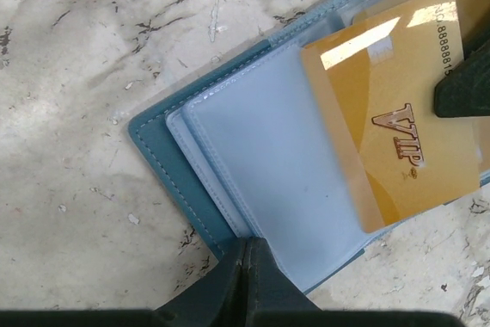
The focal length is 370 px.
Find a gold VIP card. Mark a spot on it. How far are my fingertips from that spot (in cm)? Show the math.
Where the fingertips would meet: pixel (248, 245), depth ~ 14.9 cm
Gold VIP card: pixel (377, 64), depth ~ 13.6 cm
Forward = object depth - fingertip depth = 13.6 - 14.9 = -1.3 cm
Right of the fingertips ~ 4.8 cm
Down from the fingertips ~ -6.8 cm
Straight-line distance = sqrt(forward**2 + right**2 + down**2) = sqrt((-1.3)**2 + 4.8**2 + (-6.8)**2) = 8.4 cm
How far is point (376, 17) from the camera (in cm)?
13.1
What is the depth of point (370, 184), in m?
0.16
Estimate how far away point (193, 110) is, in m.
0.12
